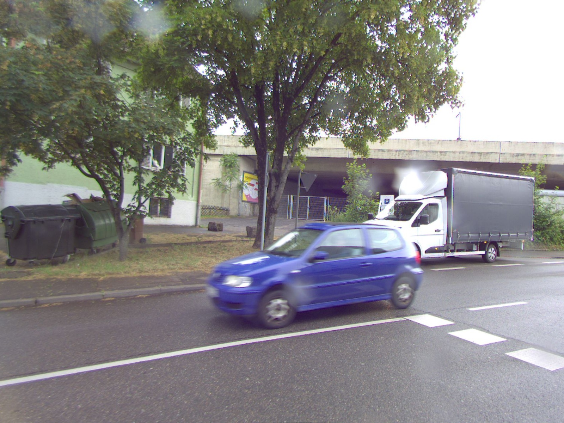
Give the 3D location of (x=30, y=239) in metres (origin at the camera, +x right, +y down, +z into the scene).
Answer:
(-5.81, 0.63, 8.46)

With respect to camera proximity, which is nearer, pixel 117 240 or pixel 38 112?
pixel 38 112

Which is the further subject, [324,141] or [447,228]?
[324,141]

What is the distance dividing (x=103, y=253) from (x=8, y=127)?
11.9 ft

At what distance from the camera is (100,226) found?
989 centimetres

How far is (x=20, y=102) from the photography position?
21.1ft

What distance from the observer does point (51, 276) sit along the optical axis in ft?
25.6

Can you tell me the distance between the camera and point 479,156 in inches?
1112

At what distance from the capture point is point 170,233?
13.9 metres

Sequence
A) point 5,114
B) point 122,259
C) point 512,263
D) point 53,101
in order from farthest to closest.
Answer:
point 512,263, point 122,259, point 5,114, point 53,101

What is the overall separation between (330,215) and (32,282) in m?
18.1

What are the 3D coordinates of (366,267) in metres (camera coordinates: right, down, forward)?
(1.34, 0.85, 5.42)

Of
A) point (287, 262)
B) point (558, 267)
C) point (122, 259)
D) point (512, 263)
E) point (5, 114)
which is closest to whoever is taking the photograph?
point (287, 262)

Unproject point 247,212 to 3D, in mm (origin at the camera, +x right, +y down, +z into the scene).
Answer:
(-3364, 77, 34546)

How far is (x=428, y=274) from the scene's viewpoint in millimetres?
6132

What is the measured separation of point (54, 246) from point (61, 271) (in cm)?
103

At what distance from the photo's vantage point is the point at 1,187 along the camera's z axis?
13.3 m

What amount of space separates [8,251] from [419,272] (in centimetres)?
937

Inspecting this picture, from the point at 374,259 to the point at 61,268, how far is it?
711 cm

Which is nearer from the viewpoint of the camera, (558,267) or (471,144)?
(558,267)

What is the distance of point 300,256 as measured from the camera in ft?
17.5

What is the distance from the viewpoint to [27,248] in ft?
27.7

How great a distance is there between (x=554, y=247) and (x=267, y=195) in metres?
15.1
